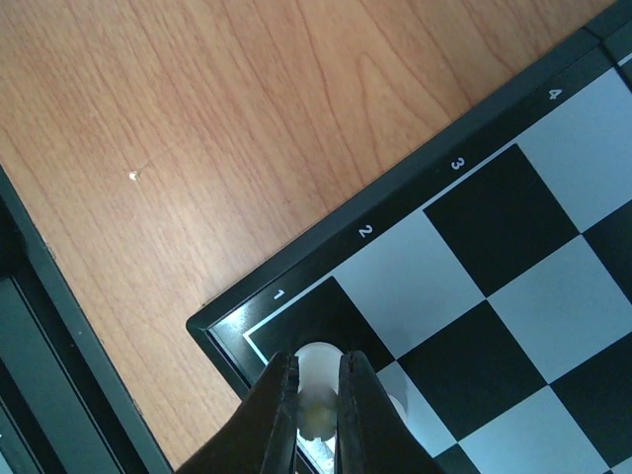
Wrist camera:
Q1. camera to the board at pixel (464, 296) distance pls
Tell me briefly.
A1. It's 11.0 centimeters away.

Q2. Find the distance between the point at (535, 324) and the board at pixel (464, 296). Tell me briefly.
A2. Best guess: 2.2 centimeters.

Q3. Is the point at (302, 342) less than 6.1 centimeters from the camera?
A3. No

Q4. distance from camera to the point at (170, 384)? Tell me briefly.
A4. 13.6 centimeters or so.

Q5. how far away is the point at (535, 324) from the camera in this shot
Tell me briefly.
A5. Estimated at 10.9 centimeters.

